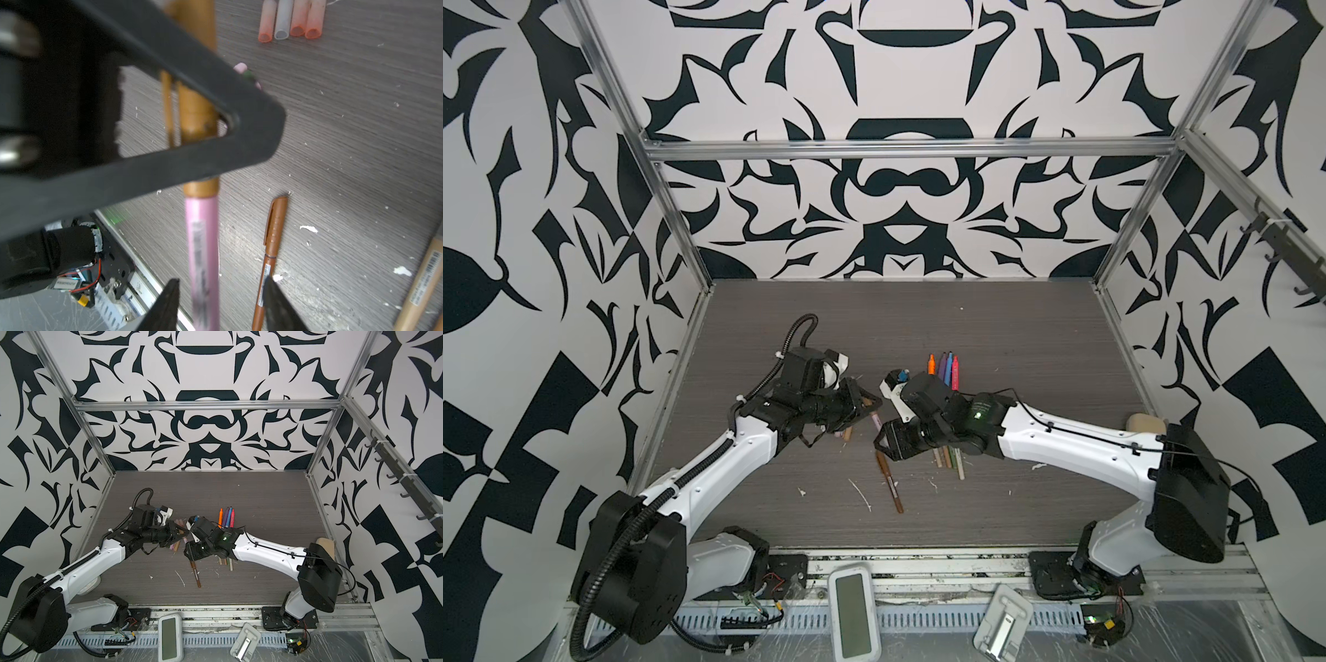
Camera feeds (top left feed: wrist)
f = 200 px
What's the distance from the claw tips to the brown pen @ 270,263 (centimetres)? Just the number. 11.8
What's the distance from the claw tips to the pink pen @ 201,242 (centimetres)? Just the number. 4.1
